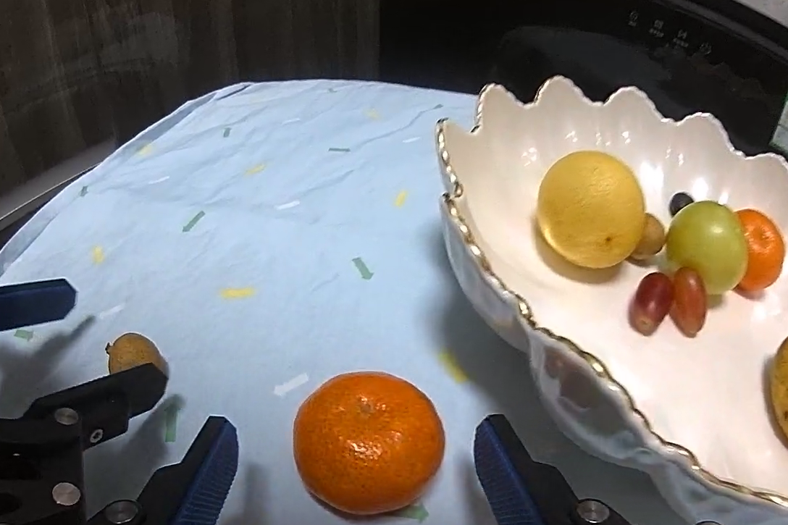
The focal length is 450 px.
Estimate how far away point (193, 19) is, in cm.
42.7
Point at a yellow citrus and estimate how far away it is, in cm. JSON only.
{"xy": [589, 208], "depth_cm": 17.2}
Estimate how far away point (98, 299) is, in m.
0.194
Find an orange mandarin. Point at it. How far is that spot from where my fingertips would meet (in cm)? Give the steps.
Where the fingertips would meet: at (359, 428), depth: about 12.9 cm
Orange mandarin: at (369, 442), depth: about 11.8 cm
Forward = object depth - fingertip depth = 11.8 - 12.9 = -1.1 cm
Right of the fingertips: about 0.3 cm
Down from the fingertips: about 0.1 cm
Straight-line distance = sqrt(forward^2 + right^2 + down^2) = sqrt((-1.1)^2 + 0.3^2 + 0.1^2) = 1.1 cm
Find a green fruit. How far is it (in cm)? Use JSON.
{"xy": [705, 246], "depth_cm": 16.4}
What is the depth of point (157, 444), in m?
0.147
